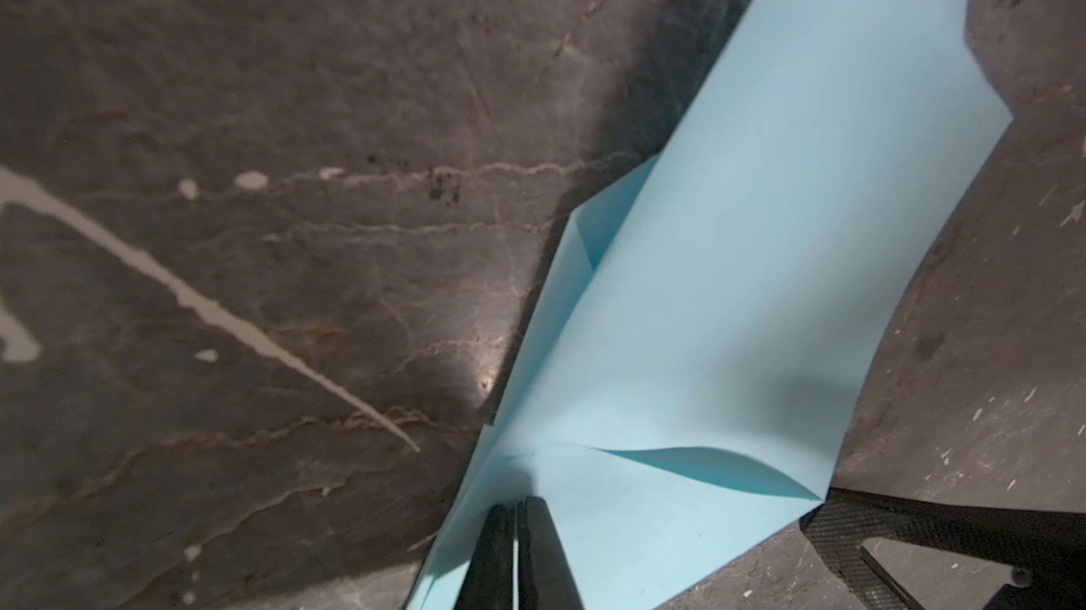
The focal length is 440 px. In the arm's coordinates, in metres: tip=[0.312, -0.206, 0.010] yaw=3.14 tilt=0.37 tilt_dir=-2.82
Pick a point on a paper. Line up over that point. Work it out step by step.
Paper: at (733, 269)
Spot straight below the gripper: (508, 521)
Gap right in the image ~ 0.048 m
Gap up in the image ~ 0.050 m
Image right, in the arm's axes = (cos(yaw), sin(yaw)) = (cos(3.14), sin(3.14)) = (-1.000, 0.002)
Image up, in the arm's axes = (-sin(yaw), cos(yaw)) = (-0.002, -1.000)
Move = gap right * image right + gap up * image up = 0.048 * (-1.000, 0.002) + 0.050 * (-0.002, -1.000) = (-0.048, -0.050) m
Goal = tip + move = (0.312, -0.206) + (-0.048, -0.050) = (0.264, -0.256) m
Length of the move = sqrt((-0.048)**2 + (-0.050)**2) = 0.069 m
Lined up before the move (within 0.02 m)? 0.069 >= 0.02, so no
